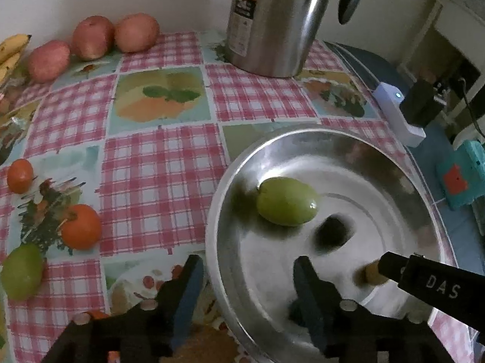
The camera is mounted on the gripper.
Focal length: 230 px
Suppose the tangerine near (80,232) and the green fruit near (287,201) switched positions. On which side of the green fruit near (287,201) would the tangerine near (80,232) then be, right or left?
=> right
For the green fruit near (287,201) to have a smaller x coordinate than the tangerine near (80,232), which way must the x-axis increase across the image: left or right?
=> left
